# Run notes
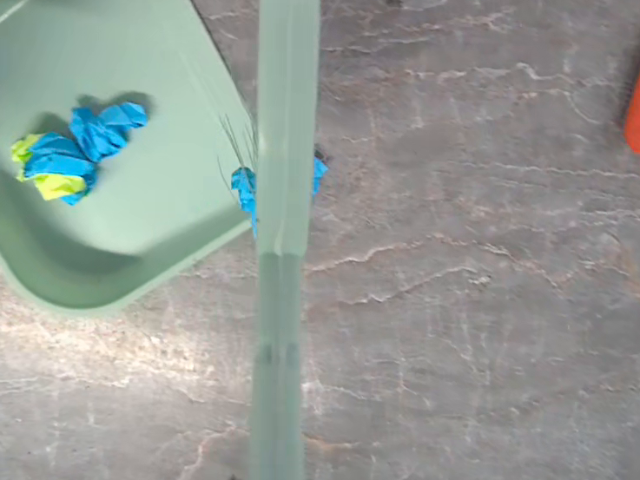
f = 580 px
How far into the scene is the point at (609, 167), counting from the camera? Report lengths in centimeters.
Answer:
30 cm
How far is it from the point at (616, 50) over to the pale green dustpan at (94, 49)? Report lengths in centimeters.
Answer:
24 cm
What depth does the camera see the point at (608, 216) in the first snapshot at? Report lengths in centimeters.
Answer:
31 cm
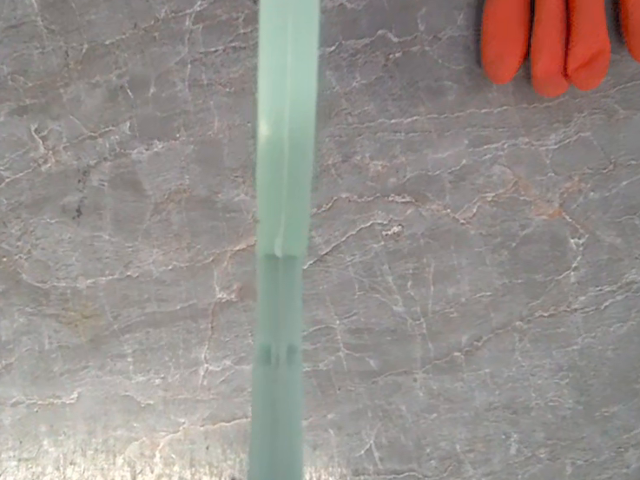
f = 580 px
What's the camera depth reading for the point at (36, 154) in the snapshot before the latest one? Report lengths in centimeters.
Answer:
25 cm
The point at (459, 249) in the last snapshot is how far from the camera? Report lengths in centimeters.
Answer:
32 cm
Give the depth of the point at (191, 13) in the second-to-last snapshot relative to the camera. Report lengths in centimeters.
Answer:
26 cm
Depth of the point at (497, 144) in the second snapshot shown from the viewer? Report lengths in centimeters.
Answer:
32 cm
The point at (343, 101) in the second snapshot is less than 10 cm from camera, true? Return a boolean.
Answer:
false
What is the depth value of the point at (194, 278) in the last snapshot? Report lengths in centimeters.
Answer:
31 cm
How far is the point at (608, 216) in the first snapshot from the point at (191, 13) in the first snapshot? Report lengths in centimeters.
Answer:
22 cm
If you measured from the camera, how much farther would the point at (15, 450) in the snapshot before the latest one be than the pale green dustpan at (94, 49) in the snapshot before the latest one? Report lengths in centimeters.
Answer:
4 cm
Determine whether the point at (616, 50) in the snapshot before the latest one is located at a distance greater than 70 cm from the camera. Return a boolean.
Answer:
false
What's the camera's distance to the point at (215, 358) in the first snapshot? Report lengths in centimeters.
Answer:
30 cm
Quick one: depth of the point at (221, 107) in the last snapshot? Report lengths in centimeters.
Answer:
30 cm
